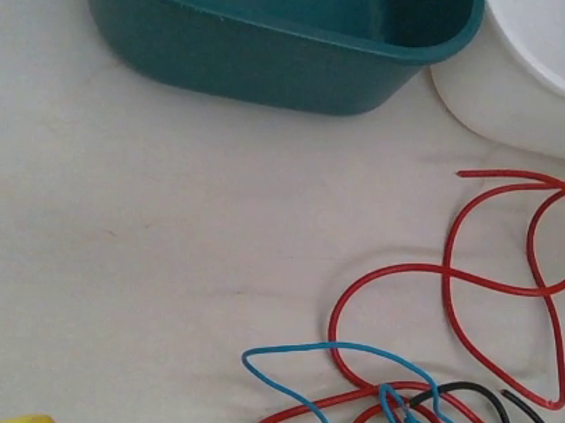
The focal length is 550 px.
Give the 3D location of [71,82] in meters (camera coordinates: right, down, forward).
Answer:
(-0.083, -0.051, 0.226)

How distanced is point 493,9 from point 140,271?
180 millimetres

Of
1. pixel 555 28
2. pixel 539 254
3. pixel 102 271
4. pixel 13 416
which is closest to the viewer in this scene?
pixel 13 416

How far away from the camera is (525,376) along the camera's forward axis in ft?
0.79

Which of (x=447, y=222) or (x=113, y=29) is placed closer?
(x=113, y=29)

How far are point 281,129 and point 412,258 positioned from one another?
0.08 m

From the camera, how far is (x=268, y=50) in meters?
0.20

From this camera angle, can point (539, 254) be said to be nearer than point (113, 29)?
No

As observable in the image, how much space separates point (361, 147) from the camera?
0.26 m

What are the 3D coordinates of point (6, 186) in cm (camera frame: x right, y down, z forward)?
(-9.8, -0.9, 20.2)

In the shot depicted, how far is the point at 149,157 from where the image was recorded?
224 mm

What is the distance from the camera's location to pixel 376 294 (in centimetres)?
23.2

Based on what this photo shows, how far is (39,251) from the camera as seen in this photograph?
0.20m

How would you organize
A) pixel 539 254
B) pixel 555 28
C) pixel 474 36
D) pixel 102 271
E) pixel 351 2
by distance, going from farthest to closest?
pixel 555 28 → pixel 351 2 → pixel 539 254 → pixel 474 36 → pixel 102 271

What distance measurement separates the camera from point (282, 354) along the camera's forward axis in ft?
0.69

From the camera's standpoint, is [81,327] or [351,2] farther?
[351,2]

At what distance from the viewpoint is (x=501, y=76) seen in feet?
0.79

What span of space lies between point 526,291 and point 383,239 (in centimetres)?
7.7

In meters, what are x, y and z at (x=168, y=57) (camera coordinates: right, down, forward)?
(-0.043, -0.059, 0.215)

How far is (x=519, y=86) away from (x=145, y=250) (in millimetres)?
175

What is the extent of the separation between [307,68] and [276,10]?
0.07 meters

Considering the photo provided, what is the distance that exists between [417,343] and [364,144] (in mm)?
96

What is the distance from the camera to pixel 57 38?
23.1 centimetres
